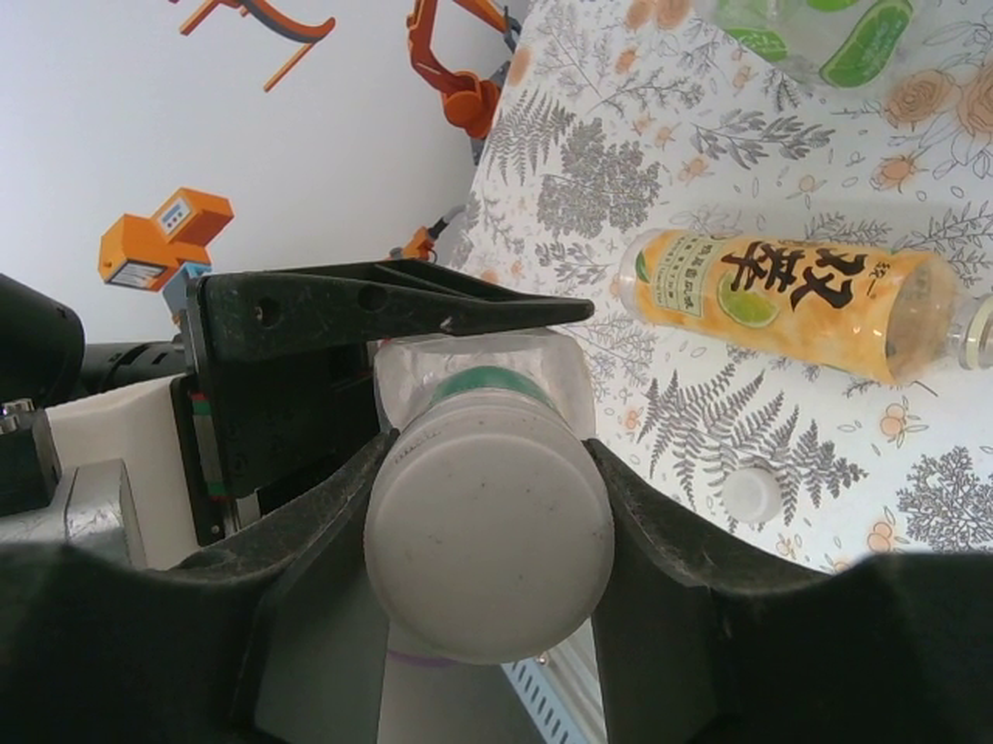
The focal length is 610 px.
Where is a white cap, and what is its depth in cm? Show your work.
Location: (753, 496)
Endpoints: (722, 496), (781, 496)
Apparent size = 781 - 722 = 59 px
Real size: about 3.6 cm
Depth = focal length * real size / apparent size = 610 * 3.6 / 59 = 37.2 cm
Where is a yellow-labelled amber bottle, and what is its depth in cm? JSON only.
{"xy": [866, 310], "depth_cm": 26.4}
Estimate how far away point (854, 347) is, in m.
0.272
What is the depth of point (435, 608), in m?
0.100
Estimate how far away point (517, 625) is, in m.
0.100
